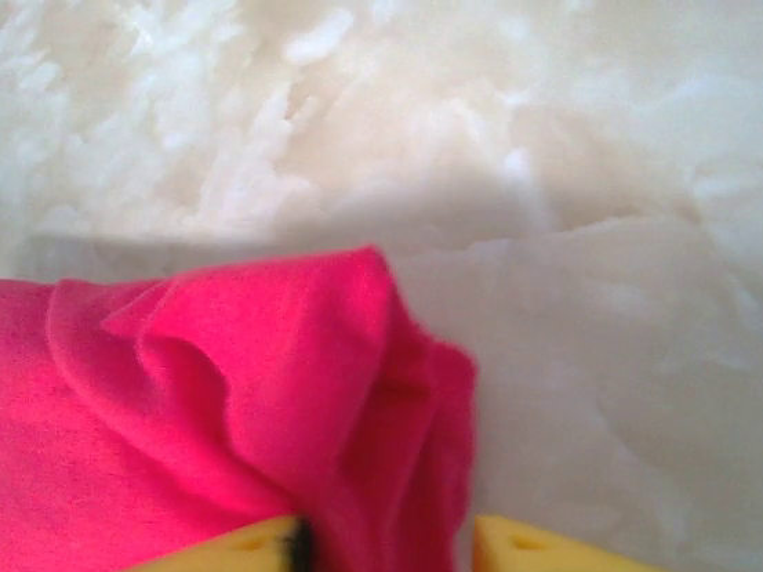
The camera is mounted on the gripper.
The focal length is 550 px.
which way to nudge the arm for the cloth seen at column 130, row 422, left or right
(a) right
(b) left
b
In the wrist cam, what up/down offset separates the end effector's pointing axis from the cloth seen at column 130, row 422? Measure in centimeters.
Up: 0.5 cm.
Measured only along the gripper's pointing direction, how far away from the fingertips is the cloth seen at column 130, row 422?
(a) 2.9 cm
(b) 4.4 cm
a
